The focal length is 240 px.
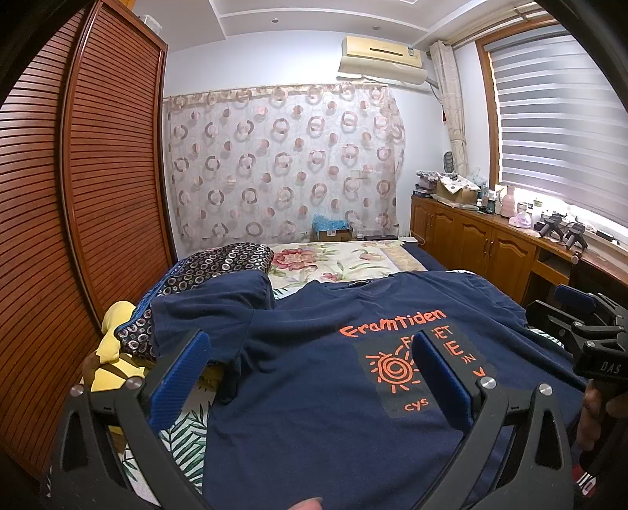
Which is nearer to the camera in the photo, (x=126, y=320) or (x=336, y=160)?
(x=126, y=320)

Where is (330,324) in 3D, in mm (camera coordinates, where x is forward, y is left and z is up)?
(366, -28, -99)

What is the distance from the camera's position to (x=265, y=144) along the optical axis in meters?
1.931

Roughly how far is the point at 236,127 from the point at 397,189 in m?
1.643

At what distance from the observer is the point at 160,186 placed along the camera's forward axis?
1098mm

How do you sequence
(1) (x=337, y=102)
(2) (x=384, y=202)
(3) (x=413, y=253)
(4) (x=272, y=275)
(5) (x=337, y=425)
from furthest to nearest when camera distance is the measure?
(2) (x=384, y=202), (1) (x=337, y=102), (3) (x=413, y=253), (4) (x=272, y=275), (5) (x=337, y=425)

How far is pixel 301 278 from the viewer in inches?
45.86

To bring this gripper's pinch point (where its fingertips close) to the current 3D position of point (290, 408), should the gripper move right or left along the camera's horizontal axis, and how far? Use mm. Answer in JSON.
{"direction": "left", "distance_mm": 25}

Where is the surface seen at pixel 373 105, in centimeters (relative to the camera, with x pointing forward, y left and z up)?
(187.8, -57.0, 145.5)

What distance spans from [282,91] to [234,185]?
3.179 ft

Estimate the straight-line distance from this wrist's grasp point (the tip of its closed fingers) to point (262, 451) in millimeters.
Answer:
171

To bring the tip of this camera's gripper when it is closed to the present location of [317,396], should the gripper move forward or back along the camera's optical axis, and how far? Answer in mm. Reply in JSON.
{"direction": "forward", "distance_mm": 121}

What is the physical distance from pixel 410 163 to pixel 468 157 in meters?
0.611

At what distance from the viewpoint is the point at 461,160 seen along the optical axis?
70.35 inches

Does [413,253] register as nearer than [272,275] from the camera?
No

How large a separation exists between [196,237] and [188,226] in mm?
137

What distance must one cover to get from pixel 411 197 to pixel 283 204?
128.9 cm

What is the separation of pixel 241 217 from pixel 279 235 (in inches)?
15.48

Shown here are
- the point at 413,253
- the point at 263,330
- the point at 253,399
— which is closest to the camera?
the point at 253,399

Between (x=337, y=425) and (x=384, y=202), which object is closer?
(x=337, y=425)

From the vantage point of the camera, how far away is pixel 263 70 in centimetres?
166.0

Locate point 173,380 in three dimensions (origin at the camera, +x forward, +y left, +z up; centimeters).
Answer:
(7.1, 5.2, -4.5)

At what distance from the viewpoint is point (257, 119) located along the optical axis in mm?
1835

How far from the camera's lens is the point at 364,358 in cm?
30.8

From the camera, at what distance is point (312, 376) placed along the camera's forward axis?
11.01 inches

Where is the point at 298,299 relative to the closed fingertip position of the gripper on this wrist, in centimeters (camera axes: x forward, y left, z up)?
(31.3, 2.4, -3.7)

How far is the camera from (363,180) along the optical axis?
7.015 feet
